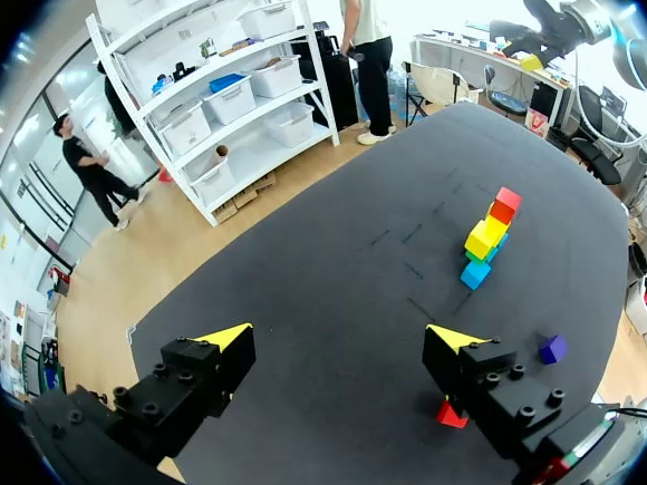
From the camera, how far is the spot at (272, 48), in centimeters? roughly 128.3 centimeters
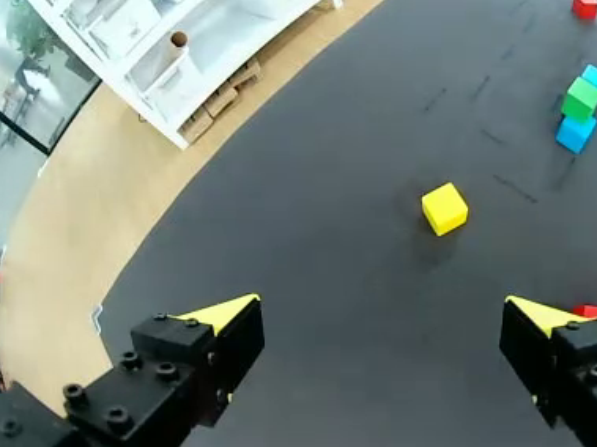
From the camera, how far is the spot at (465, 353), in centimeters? roughly 23.9 centimeters
